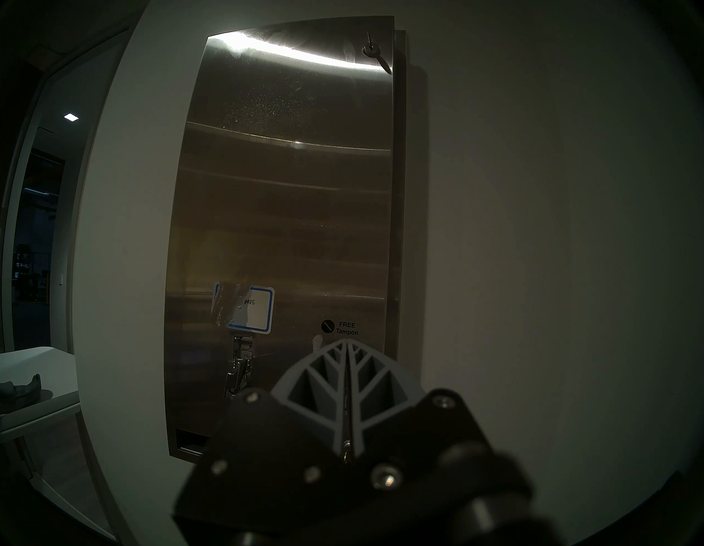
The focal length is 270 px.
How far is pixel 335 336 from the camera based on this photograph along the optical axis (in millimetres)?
324

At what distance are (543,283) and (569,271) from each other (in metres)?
0.046

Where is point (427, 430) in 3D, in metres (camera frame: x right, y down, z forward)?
(0.019, 0.040, 0.065)

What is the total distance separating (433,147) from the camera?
0.379 m

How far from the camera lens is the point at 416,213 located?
14.86 inches

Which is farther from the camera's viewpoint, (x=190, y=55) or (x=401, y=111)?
(x=190, y=55)

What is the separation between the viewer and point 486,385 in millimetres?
359

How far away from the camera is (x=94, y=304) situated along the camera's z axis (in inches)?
16.72

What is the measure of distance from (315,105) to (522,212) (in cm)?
32.2

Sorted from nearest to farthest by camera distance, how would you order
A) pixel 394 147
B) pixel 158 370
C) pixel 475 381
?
pixel 394 147, pixel 475 381, pixel 158 370

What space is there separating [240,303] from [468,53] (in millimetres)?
520

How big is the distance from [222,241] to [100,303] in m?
0.321

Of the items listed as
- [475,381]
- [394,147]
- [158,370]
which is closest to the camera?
[394,147]

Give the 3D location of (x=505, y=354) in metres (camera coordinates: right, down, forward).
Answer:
(0.214, 0.113, 0.358)

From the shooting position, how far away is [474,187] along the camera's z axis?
0.372m

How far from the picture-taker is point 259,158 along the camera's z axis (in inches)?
13.45

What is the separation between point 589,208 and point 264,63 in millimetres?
525

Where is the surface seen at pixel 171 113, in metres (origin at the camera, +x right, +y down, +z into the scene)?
(-0.324, -0.289, 0.423)

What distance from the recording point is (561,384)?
1.139 feet

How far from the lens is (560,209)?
1.176 ft

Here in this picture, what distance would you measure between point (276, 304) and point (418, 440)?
292 mm

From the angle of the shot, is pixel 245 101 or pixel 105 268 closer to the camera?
pixel 245 101
